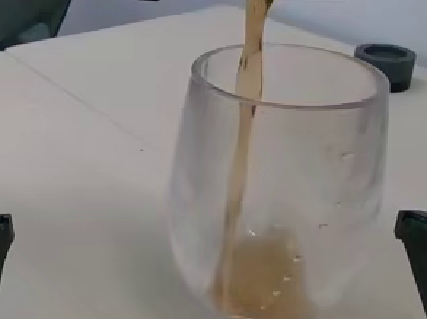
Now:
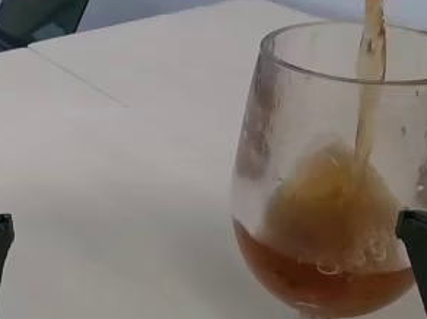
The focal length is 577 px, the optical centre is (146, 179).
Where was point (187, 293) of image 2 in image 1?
[143, 300]
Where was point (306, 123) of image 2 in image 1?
[234, 143]
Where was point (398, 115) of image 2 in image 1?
[318, 139]
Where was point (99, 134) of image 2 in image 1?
[70, 141]
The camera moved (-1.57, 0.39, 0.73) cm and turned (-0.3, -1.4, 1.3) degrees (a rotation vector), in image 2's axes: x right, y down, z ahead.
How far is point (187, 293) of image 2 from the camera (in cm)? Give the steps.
In image 1: (143, 300)
Lens distortion: small
Corrected for the turn = (143, 300) rotated by (0.3, 1.4, -1.3) degrees = (160, 297)
Parallax in x = 160 - 187 = -27 px
Pixels from centre = 160 - 146 = 14 px
Depth = (focal length * move right - pixels from centre * move ahead) / parallax = (577 * (-1.57) - 14 * 0.73) / (-27) = (-905.89 - 10.22) / (-27) = -916.11 / (-27) = 33.9 cm
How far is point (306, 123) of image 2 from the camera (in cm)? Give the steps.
In image 1: (234, 143)
Lens distortion: small
Corrected for the turn = (234, 143) rotated by (0.3, 1.4, -1.3) degrees = (248, 138)
Parallax in x = 248 - 306 = -58 px
Pixels from centre = 248 - 146 = 102 px
Depth = (focal length * move right - pixels from centre * move ahead) / parallax = (577 * (-1.57) - 102 * 0.73) / (-58) = (-905.89 - 74.46) / (-58) = -980.35 / (-58) = 16.9 cm
